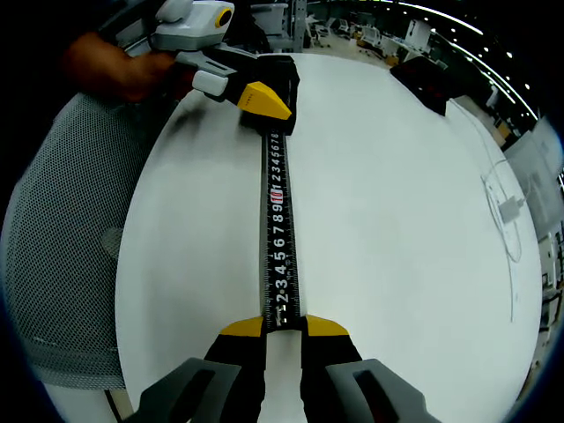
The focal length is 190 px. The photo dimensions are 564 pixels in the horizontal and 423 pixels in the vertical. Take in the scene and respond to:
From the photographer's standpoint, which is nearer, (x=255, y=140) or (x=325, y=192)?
(x=325, y=192)

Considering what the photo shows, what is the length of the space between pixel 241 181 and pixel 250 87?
0.088 meters

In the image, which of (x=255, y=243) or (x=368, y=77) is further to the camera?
(x=368, y=77)

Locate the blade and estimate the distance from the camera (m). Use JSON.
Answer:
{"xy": [278, 238], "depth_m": 0.128}

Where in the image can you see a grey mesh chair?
[66,238]

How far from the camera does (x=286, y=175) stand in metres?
0.158

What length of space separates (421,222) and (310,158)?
0.131m

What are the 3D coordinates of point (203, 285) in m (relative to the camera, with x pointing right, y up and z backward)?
(-0.064, -0.049, -0.131)

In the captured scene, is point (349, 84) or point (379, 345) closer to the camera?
point (379, 345)

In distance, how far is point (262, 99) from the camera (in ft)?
0.458

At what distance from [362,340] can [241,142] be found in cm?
21.9

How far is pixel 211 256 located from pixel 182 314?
55 mm

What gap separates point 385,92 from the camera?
24.1cm

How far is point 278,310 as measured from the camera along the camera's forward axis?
0.106 meters

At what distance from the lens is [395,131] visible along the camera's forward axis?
0.649 feet

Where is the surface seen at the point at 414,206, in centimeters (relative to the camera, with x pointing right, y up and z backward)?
(13.3, 1.7, -15.7)

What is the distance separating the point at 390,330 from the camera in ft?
0.383

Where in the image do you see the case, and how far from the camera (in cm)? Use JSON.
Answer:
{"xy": [274, 84], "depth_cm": 14.9}

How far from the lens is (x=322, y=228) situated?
149mm

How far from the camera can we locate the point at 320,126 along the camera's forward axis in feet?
0.637
